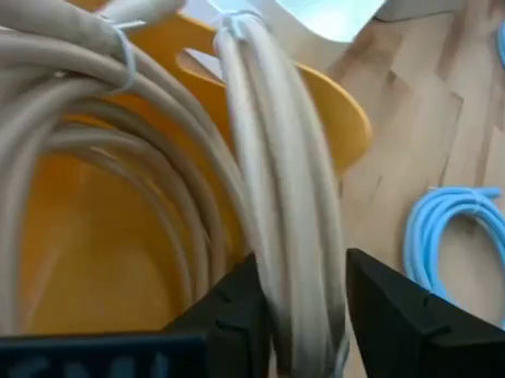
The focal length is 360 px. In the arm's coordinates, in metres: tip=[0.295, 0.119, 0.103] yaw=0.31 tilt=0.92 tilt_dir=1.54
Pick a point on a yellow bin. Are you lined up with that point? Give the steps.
Yellow bin: pixel (100, 275)
Where the gripper would land if lowered straight down: (227, 318)
Gap right in the picture ≈ -0.065 m
Gap up in the picture ≈ 0.013 m
Picture right, in the arm's axes = (cos(yaw), sin(yaw)) = (cos(0.31), sin(0.31)) = (0.952, 0.305)
Picture up, in the arm's axes = (-sin(yaw), cos(yaw)) = (-0.305, 0.952)
Move = gap right × picture right + gap up × picture up = -0.065 × (0.952, 0.305) + 0.013 × (-0.305, 0.952) = (-0.066, -0.007) m
Target = tip + move = (0.295, 0.119) + (-0.066, -0.007) = (0.229, 0.112) m
Length of the move = √((-0.066)² + (-0.007)²) = 0.066 m
Lined up (within 0.02 m)? 0.066 ≥ 0.02, so no
